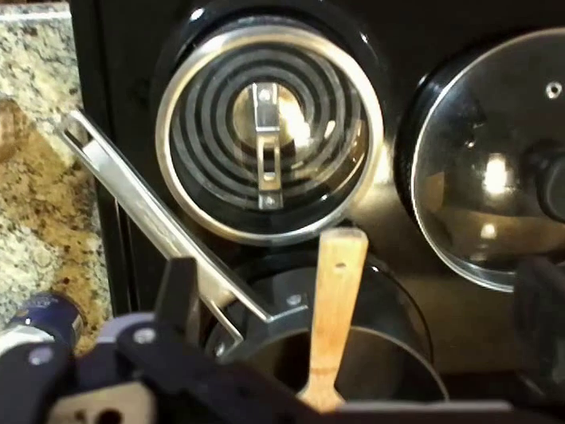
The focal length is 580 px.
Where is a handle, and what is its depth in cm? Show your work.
Pixel: (223, 288)
Edges: (70, 114), (230, 302)
Apparent size = √((230 - 70)² + (302 - 114)²) = 247 px
Real size ≈ 16.0 cm
Depth = focal length × real size / apparent size = 580 × 16.0 / 247 = 37.6 cm
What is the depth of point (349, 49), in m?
0.439
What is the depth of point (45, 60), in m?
0.504
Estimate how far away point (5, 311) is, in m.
0.587
